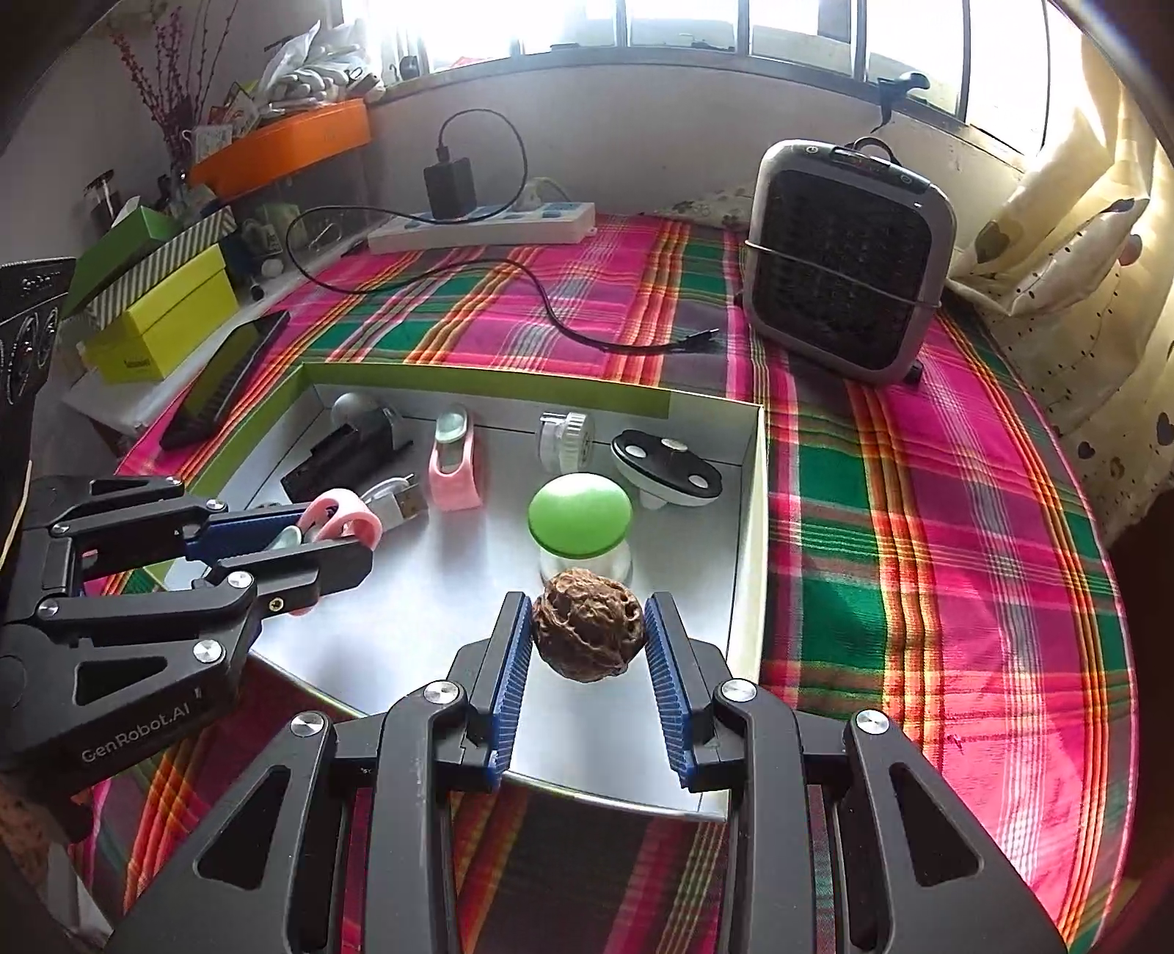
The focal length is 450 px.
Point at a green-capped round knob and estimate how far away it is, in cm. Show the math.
Position in the image: (580, 514)
Opposite edges: (527, 515), (631, 515)
Size in pixels = 631 - 527 = 104 px
Real size ≈ 3.2 cm
Distance = focal length · real size / size in pixels = 450 · 3.2 / 104 = 13.8 cm
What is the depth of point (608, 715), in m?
0.13
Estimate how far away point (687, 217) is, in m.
0.41
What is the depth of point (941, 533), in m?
0.16
